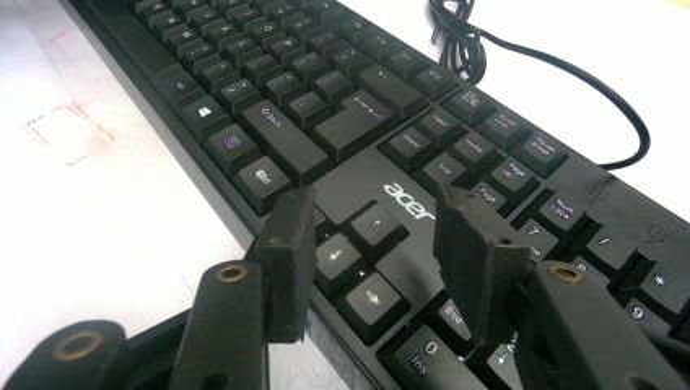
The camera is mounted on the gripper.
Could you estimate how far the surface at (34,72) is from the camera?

7.9 inches

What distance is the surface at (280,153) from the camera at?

5.7 inches

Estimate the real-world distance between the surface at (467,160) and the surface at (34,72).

9.5 inches

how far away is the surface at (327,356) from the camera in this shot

4.7 inches

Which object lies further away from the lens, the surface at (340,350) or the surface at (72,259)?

The surface at (72,259)

